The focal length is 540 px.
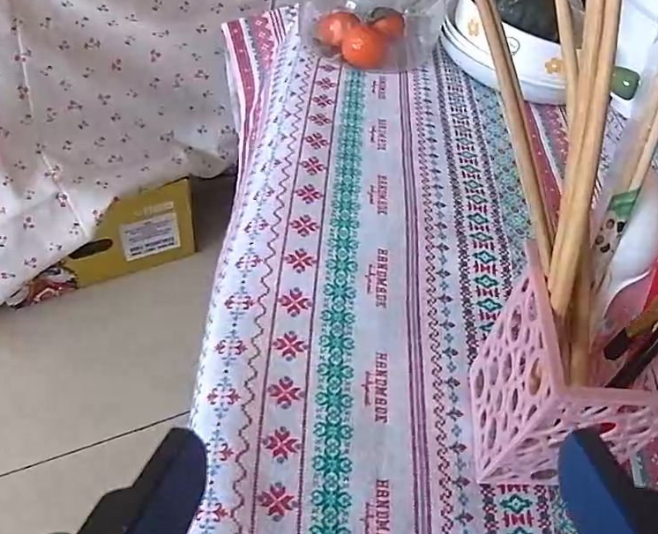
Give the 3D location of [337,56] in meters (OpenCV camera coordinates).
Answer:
(0.005, -0.191, 0.467)

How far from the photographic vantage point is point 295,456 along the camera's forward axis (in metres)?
0.242

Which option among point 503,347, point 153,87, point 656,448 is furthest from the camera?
point 153,87

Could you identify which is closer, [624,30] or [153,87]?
[624,30]

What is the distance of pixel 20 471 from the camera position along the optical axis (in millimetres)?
501

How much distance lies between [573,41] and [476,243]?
184 millimetres

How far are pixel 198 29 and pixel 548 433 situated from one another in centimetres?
53.4

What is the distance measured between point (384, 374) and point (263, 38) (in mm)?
425

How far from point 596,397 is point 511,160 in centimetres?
28.1

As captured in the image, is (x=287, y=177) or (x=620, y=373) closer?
(x=620, y=373)

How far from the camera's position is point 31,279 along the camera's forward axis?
54.7 centimetres

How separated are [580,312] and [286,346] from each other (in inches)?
5.85

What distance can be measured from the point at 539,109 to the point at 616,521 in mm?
463

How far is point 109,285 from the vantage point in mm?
668

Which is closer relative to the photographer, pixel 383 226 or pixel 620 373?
pixel 620 373

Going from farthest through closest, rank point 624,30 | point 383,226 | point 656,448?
point 624,30, point 383,226, point 656,448

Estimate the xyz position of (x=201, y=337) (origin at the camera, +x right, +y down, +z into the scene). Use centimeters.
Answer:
(-15.5, 8.3, 64.1)

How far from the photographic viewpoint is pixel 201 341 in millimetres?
637

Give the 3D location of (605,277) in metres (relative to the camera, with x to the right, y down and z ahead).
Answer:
(0.120, 0.003, 0.214)

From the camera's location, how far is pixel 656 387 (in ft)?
0.664

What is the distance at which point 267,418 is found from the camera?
0.253m

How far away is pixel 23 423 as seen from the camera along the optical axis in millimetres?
537

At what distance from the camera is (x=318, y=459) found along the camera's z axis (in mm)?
242
